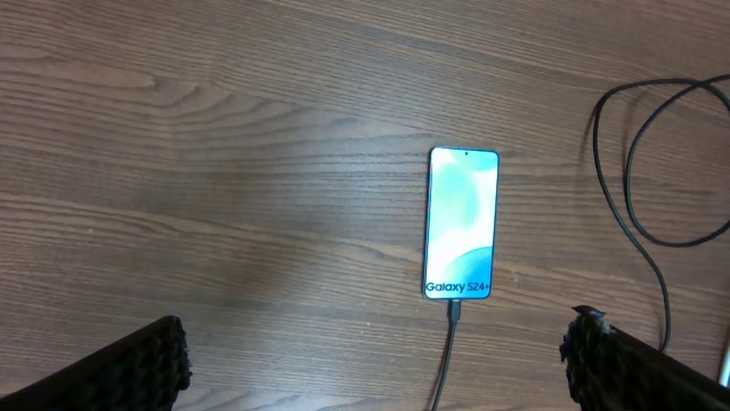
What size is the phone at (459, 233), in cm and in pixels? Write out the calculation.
True span: about 15.6 cm
Endpoints: (456, 299), (465, 148)
Span in the image = sqrt((465 - 456)^2 + (299 - 148)^2) = 151 px
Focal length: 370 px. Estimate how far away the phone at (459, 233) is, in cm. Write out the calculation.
Depth = focal length * true span / span in the image = 370 * 15.6 / 151 = 38.2 cm
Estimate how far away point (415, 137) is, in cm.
37.8
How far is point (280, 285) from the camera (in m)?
0.36
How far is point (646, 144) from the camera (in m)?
0.43
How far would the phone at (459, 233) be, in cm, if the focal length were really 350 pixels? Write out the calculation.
Depth = focal length * true span / span in the image = 350 * 15.6 / 151 = 36.2 cm
